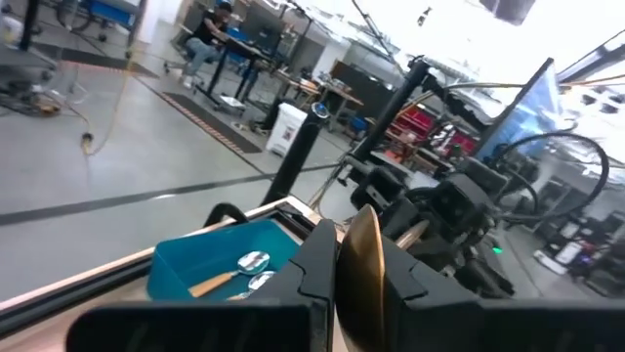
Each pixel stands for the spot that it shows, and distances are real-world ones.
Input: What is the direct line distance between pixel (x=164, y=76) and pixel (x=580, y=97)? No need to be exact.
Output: 5.7 m.
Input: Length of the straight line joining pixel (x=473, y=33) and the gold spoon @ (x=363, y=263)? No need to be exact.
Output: 5.1 m.
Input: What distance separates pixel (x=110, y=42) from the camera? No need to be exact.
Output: 4.3 m.
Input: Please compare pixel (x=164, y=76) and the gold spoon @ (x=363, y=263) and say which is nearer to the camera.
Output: The gold spoon @ (x=363, y=263).
